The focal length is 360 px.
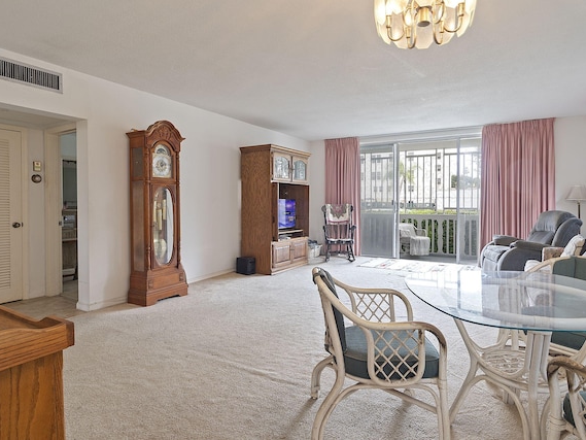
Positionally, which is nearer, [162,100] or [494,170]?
[162,100]

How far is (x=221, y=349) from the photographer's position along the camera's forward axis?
109 inches

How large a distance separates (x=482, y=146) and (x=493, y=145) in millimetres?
176

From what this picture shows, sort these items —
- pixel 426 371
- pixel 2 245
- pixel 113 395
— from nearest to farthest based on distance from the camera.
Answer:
pixel 426 371 < pixel 113 395 < pixel 2 245

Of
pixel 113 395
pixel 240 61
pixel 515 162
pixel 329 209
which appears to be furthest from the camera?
pixel 329 209

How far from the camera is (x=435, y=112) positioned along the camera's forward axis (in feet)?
17.0

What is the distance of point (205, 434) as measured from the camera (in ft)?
5.79

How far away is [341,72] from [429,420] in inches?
122

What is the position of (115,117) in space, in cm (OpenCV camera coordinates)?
(-197, -113, 409)

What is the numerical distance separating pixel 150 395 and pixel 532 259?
13.3ft

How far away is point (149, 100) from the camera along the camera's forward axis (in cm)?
446

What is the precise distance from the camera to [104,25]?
8.97ft

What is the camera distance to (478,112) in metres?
5.21

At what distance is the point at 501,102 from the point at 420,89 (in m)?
1.36

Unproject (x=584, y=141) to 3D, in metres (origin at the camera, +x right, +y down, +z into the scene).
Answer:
(4.42, -1.19, 5.37)

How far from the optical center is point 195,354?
8.78ft

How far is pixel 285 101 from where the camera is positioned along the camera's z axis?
186 inches

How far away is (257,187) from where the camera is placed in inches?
225

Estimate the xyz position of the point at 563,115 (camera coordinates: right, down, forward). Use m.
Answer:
(4.12, -1.58, 5.40)

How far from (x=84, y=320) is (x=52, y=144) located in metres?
2.36

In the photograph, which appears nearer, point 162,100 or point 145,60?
point 145,60

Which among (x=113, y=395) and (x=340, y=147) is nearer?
(x=113, y=395)

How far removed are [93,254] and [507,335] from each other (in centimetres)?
383
